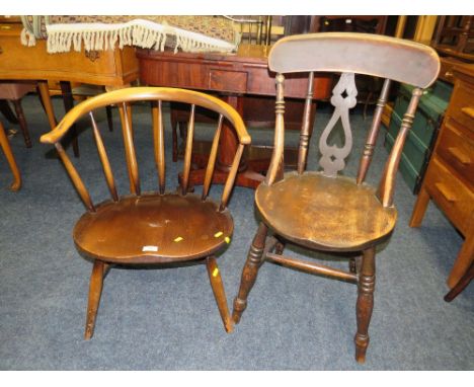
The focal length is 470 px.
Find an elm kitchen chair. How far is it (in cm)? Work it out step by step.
Location: (329, 190)
Edges: (357, 358), (363, 35)
Span in pixels = √((363 − 357)² + (358 − 35)²) = 323 px
Actual span ≈ 85.1 cm
Distance = focal length × actual span / span in pixels = 470 × 85.1 / 323 = 123.8 cm
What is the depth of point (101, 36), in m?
1.473
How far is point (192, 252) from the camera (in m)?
1.171
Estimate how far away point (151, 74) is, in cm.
163.8
